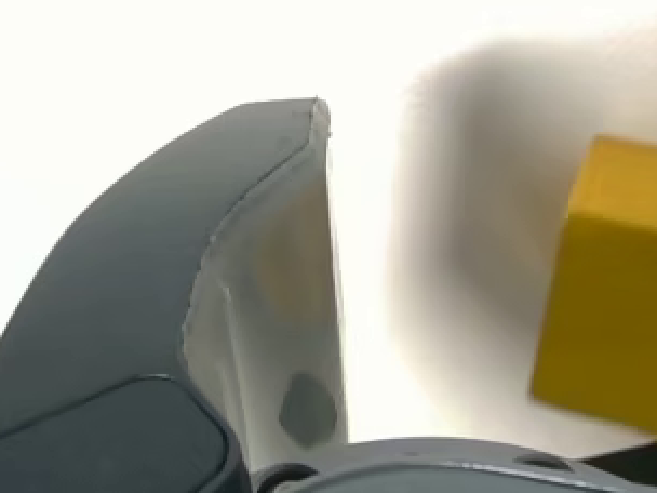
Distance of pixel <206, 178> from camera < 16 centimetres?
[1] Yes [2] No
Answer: [1] Yes
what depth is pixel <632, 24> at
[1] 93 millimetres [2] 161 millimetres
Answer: [2] 161 millimetres
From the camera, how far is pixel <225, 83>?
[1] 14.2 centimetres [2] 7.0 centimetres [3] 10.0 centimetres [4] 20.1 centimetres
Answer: [4] 20.1 centimetres
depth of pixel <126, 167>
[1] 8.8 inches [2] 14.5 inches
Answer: [1] 8.8 inches
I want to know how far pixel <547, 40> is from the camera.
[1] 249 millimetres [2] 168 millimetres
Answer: [2] 168 millimetres
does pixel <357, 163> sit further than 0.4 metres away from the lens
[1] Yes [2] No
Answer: [2] No
